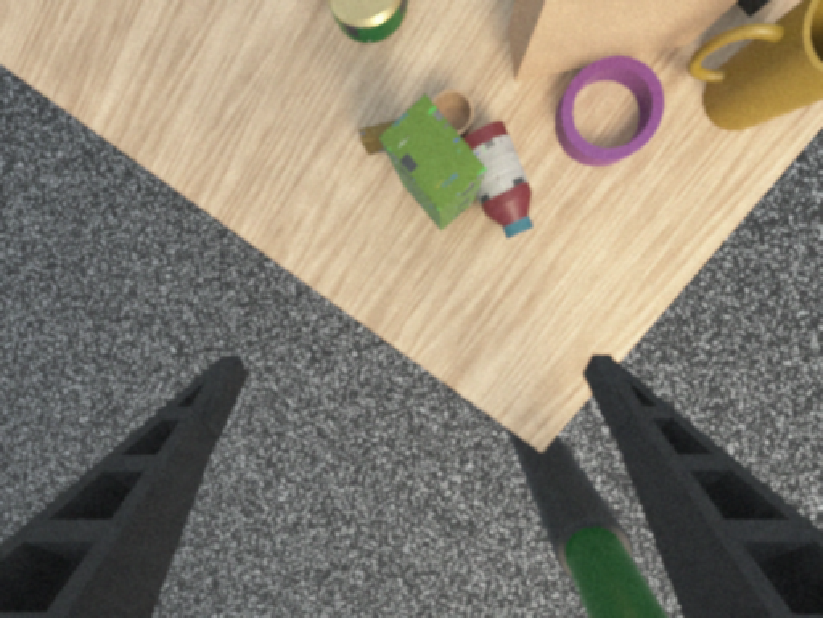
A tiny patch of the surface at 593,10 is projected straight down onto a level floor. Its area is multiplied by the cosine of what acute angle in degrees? 90°
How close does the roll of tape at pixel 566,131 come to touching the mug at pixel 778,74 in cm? 2 cm
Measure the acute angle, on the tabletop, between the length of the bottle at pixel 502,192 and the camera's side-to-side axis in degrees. 66°
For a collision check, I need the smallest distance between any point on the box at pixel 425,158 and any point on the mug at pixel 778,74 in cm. 22 cm
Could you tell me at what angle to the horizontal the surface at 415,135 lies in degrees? 0°
